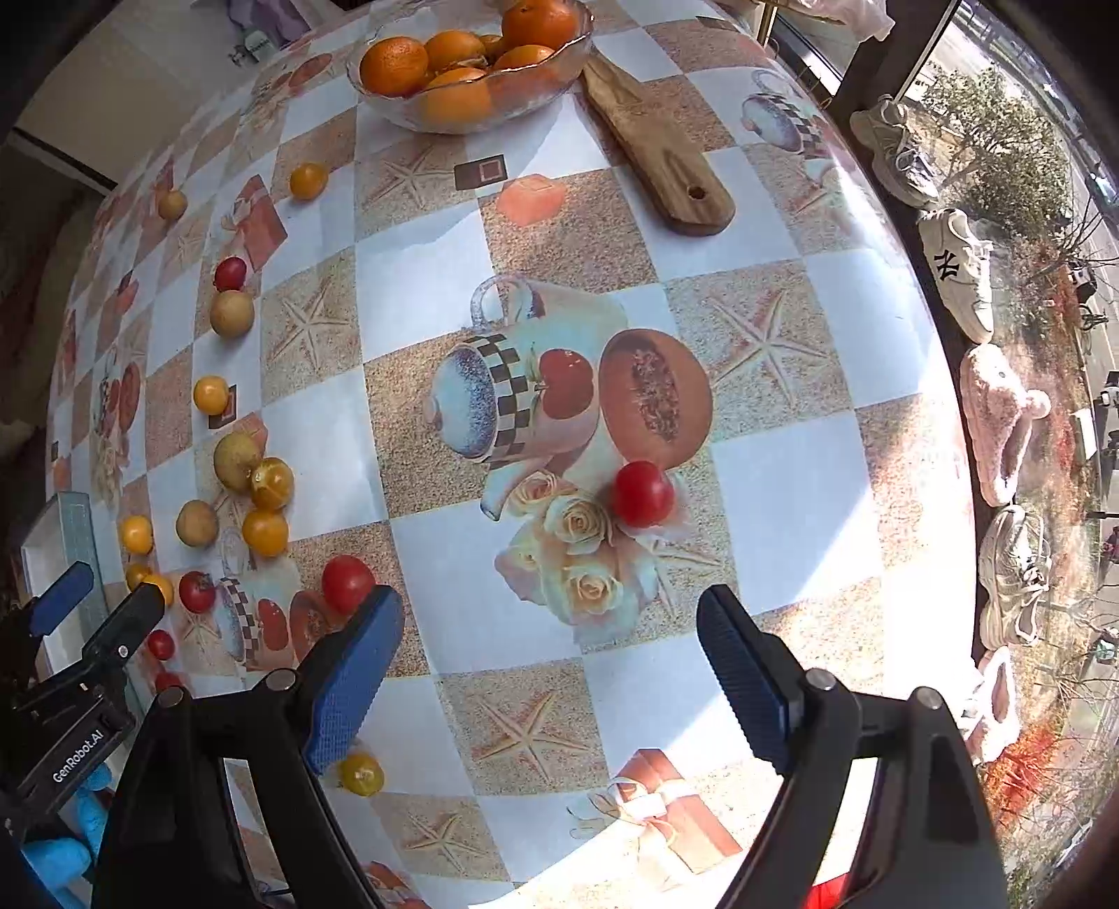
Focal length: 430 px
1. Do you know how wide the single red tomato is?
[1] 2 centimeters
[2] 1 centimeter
1
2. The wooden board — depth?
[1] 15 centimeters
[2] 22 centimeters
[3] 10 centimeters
1
